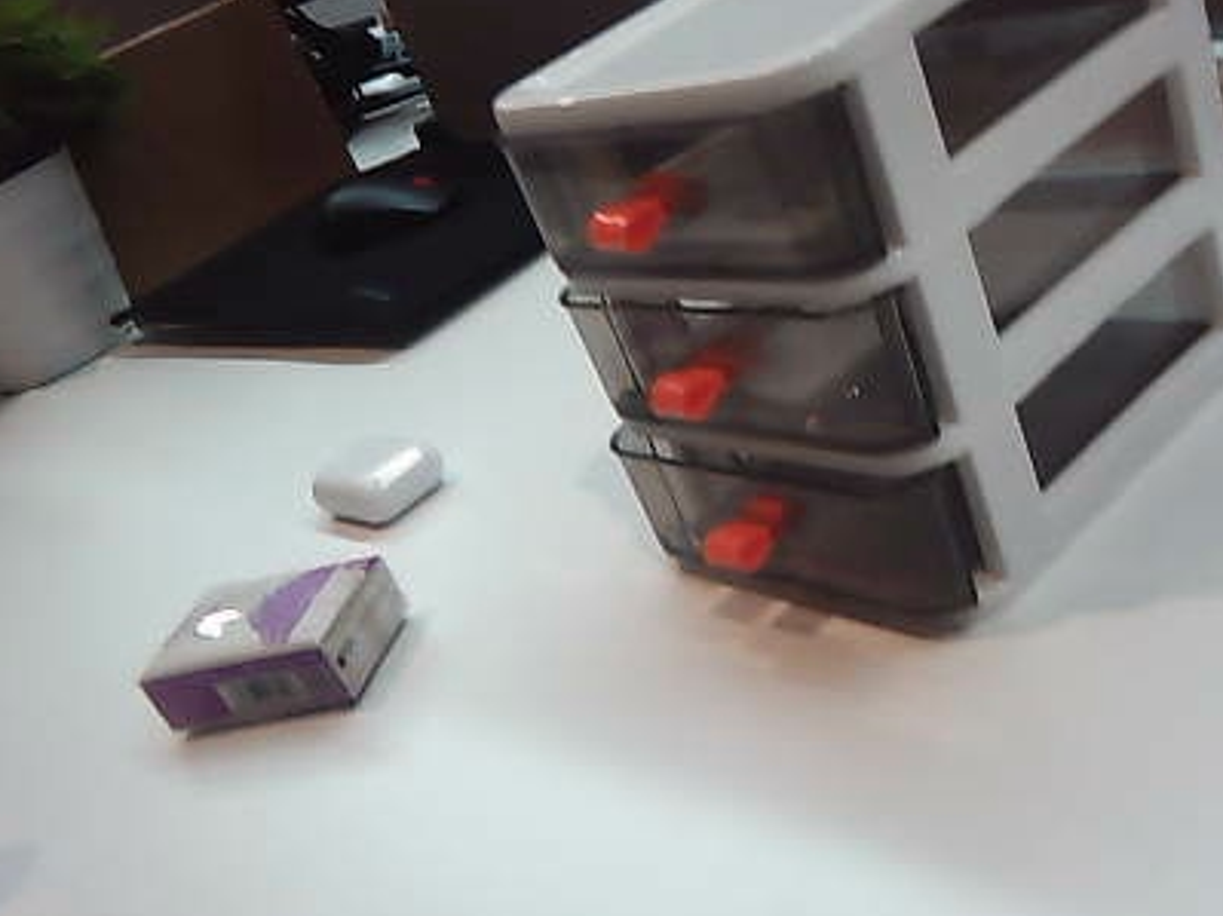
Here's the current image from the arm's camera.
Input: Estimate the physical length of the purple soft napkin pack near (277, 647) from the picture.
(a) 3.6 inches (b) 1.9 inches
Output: (a) 3.6 inches
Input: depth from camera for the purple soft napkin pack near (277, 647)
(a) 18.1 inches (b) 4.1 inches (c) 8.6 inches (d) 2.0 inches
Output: (a) 18.1 inches
